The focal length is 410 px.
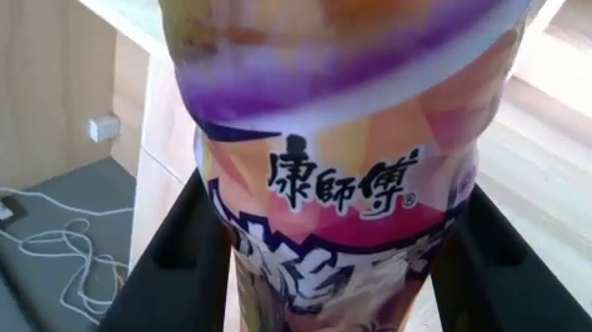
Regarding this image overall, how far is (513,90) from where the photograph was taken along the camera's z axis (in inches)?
25.03

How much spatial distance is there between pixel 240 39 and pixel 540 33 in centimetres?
70.4

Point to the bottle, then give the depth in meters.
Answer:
[347, 124], 0.065 meters

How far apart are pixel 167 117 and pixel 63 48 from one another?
971 mm

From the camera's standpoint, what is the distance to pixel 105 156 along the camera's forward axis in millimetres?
1575

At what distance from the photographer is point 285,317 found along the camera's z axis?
9.4 cm

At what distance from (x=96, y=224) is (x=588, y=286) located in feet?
4.530

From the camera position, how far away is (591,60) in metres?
0.612

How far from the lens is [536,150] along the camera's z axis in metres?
0.504

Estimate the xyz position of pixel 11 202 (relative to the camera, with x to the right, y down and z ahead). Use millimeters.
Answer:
(-938, 122, 1363)

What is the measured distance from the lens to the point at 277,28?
58 millimetres

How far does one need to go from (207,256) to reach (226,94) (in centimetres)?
3.7

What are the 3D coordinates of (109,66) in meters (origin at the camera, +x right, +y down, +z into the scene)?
(-0.619, -0.331, 1.367)

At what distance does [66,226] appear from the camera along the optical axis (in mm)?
1347

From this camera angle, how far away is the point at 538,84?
657mm

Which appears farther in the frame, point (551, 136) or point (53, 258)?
point (53, 258)

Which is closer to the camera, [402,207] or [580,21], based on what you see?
[402,207]

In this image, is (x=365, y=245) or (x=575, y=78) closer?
(x=365, y=245)
